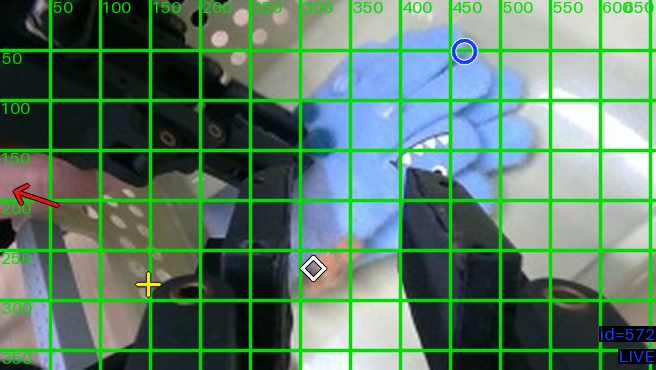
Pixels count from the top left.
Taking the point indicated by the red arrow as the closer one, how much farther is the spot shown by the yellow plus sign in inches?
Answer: 2.6 inches.
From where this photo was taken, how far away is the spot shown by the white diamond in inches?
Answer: 7.7 inches.
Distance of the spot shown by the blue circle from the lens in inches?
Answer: 8.6 inches.
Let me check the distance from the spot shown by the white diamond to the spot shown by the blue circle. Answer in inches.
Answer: 4.3 inches.
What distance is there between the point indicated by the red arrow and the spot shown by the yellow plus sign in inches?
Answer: 3.2 inches.
